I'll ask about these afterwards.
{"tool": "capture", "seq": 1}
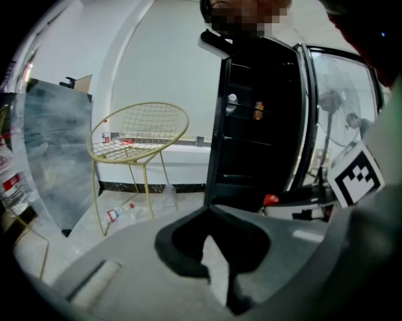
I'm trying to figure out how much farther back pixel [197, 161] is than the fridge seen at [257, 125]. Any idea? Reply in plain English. Pixel [197, 161] is farther from the camera than the fridge seen at [257, 125] by 19.0 cm.
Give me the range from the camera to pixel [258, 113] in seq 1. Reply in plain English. The camera sees pixel [258, 113] in seq 1 at a depth of 49.6 cm.
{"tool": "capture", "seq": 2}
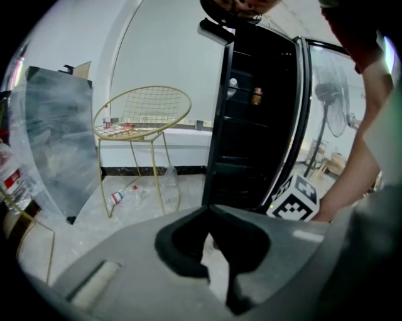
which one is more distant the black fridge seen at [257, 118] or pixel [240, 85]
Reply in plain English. Between pixel [240, 85] and the black fridge seen at [257, 118], the one that lies farther from the camera is the black fridge seen at [257, 118].
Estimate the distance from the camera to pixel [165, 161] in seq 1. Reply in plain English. From the lens, pixel [165, 161] in seq 1 is about 67.9 cm away.
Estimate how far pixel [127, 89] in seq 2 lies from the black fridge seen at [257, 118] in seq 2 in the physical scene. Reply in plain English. The vector from the black fridge seen at [257, 118] in seq 2 to pixel [127, 89] in seq 2 has a length of 114.1 cm.
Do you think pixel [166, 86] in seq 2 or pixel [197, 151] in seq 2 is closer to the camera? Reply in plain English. Of pixel [197, 151] in seq 2 and pixel [166, 86] in seq 2, the one nearer the lens is pixel [166, 86] in seq 2.
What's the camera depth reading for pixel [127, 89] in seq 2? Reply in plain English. The camera depth at pixel [127, 89] in seq 2 is 60.2 cm.
